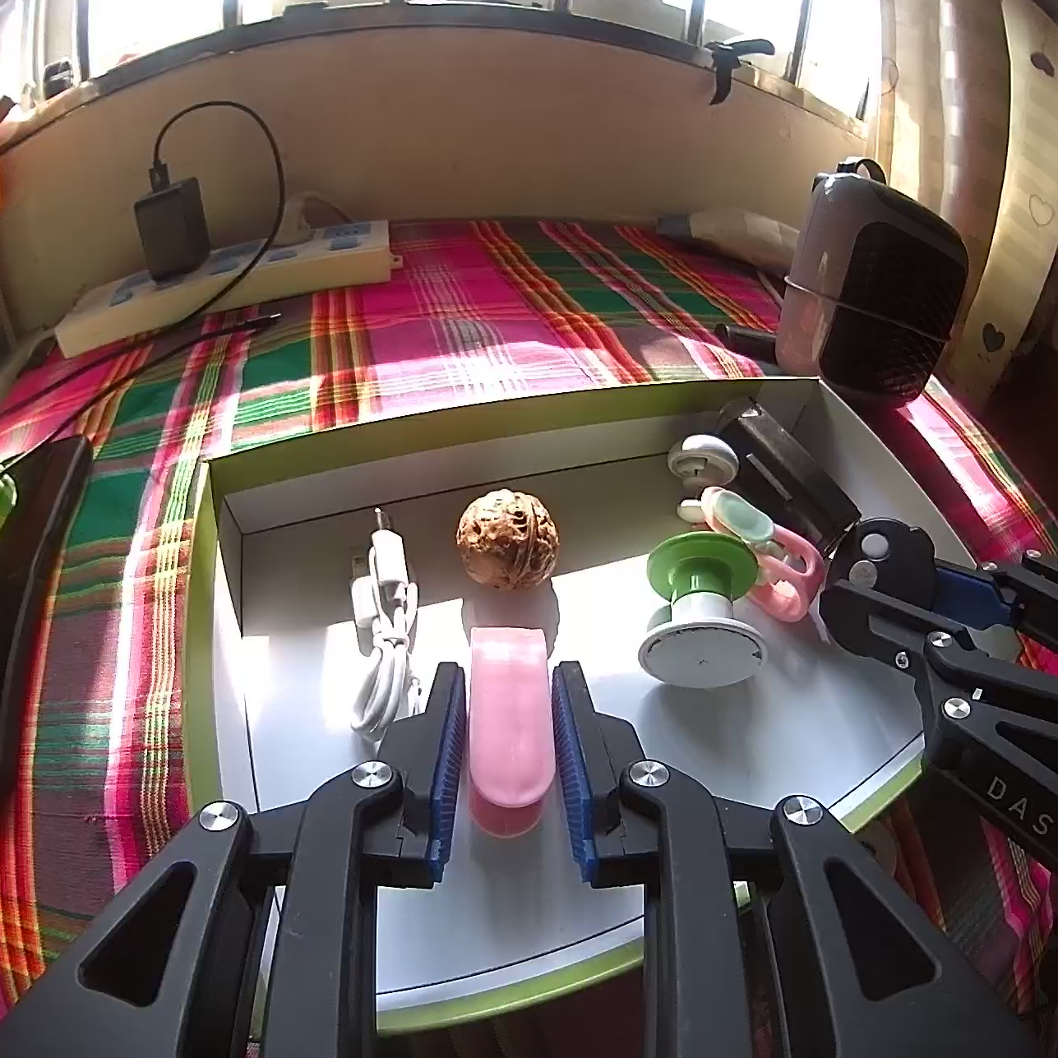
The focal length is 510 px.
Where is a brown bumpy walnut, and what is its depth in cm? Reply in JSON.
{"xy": [505, 529], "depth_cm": 13.5}
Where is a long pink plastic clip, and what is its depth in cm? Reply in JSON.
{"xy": [509, 755], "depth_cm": 9.7}
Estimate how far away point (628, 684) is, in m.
0.134
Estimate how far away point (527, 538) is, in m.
0.136
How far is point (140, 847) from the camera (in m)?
0.093
